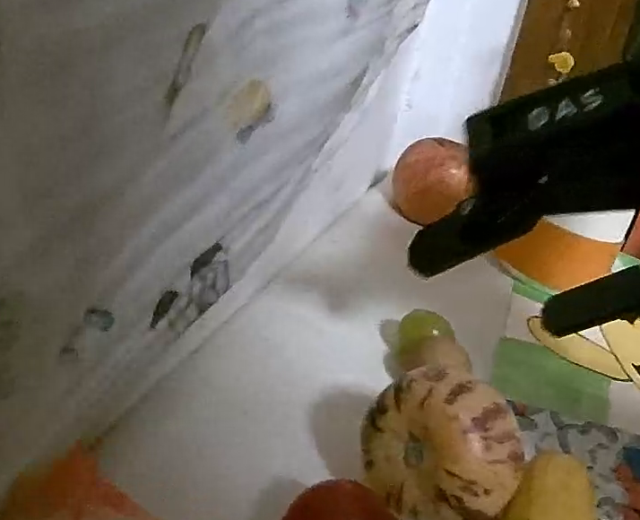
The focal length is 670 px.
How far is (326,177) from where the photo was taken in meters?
0.37

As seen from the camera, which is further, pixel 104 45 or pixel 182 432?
pixel 182 432

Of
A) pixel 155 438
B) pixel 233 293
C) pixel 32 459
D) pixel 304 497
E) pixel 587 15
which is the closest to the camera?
pixel 32 459

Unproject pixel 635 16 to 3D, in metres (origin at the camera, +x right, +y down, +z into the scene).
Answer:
(0.226, -0.186, 0.425)

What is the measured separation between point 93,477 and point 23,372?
2.68 inches

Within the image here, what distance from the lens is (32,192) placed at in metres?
0.10

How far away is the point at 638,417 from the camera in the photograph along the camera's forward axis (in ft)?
0.97

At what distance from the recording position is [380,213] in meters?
0.44

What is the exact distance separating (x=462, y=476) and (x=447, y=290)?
0.20m

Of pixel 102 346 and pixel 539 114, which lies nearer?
pixel 102 346

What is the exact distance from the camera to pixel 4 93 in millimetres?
85

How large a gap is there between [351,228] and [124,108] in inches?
11.57

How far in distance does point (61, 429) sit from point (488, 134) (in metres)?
0.14

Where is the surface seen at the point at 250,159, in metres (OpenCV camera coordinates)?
(-0.021, -0.031, 0.198)

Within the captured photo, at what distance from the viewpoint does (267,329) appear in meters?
0.28

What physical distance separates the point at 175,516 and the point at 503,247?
29.4 cm

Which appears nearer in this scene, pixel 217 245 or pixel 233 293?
pixel 217 245

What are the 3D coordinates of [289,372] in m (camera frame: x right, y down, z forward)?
(-0.012, 0.045, 0.261)

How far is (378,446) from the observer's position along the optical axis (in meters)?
0.20

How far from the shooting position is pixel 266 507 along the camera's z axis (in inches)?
7.70

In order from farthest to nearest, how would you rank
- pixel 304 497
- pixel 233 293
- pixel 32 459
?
pixel 233 293 > pixel 304 497 > pixel 32 459

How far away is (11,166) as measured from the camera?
0.09m

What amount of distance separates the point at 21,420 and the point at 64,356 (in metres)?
0.02
